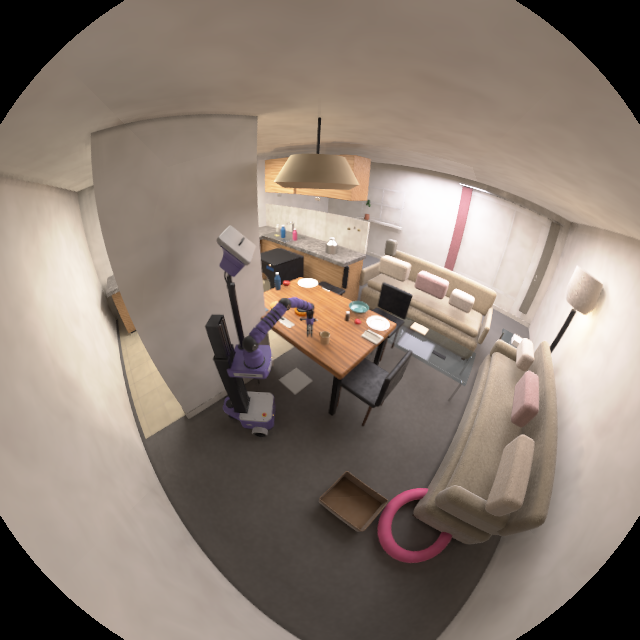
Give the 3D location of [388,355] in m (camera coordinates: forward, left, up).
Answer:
(2.948, -0.930, -0.482)

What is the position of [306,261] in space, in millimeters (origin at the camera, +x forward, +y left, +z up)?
(3658, 224, 970)

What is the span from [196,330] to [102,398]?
45.72 inches

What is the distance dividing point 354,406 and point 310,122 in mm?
2822

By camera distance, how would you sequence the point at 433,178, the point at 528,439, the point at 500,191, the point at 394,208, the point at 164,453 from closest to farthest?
the point at 528,439 < the point at 164,453 < the point at 500,191 < the point at 433,178 < the point at 394,208

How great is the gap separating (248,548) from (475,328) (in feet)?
11.794

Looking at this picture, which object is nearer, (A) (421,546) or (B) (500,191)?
(A) (421,546)

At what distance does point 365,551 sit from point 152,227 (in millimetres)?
2824

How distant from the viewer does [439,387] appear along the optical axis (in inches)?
98.04

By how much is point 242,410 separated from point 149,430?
3.965 ft

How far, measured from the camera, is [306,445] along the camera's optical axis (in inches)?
75.28

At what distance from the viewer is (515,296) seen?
3719mm

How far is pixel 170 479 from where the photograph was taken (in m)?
1.408

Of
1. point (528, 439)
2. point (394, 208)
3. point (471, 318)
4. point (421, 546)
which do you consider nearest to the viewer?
point (528, 439)

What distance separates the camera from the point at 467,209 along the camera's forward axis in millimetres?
3734

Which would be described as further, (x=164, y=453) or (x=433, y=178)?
(x=433, y=178)

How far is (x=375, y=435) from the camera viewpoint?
2010 mm

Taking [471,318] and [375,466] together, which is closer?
[375,466]

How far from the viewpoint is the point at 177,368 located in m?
1.692

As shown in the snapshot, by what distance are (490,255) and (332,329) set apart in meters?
4.290

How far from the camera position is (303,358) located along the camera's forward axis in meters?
2.850

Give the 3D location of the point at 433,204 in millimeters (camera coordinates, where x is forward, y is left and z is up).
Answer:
(4277, -2612, 2658)

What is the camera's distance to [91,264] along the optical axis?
2.334 m
